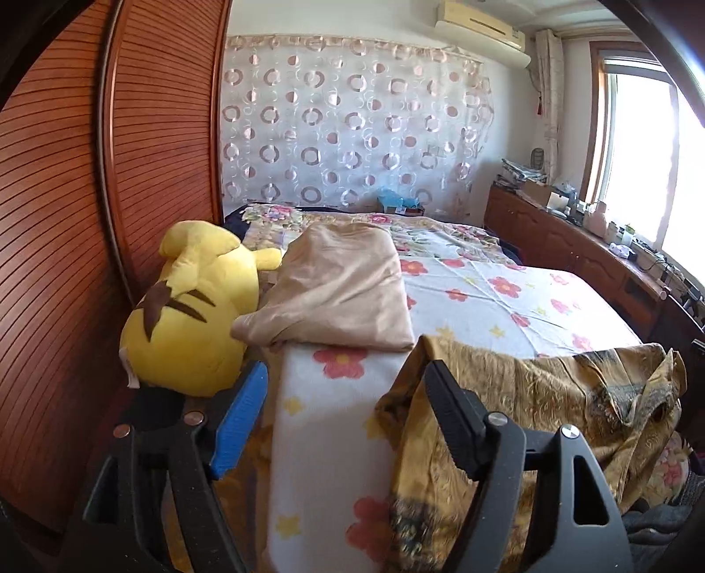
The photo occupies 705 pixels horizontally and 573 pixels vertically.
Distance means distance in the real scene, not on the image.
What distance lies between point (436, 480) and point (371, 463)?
0.065 m

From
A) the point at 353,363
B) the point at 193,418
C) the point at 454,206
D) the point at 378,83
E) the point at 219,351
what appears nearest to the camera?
the point at 193,418

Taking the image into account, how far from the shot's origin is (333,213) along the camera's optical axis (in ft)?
4.612

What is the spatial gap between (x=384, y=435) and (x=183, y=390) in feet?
1.174

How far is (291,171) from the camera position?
189.4 centimetres

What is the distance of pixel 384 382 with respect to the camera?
24.5cm

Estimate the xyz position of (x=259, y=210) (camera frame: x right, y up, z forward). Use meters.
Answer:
(-0.424, 0.432, 1.260)

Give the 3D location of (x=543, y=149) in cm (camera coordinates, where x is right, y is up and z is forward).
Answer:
(170.2, 128.1, 163.2)

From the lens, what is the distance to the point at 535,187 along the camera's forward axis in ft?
5.016

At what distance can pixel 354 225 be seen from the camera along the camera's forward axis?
453 mm

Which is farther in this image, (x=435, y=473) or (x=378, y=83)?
(x=378, y=83)

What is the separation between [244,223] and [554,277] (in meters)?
1.131

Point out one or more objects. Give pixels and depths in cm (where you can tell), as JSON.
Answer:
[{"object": "folded beige garment", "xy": [344, 287], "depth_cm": 32.3}, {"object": "slatted wooden wardrobe", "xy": [65, 220]}, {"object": "yellow plush toy", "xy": [194, 308], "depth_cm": 41.3}, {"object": "golden-brown patterned garment", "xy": [551, 396], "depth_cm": 15.3}]

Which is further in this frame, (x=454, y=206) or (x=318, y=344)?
(x=454, y=206)

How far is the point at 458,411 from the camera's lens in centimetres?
7.8

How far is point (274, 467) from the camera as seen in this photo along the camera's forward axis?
169 mm

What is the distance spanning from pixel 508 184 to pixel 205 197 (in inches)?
85.54

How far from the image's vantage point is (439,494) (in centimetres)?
11.9
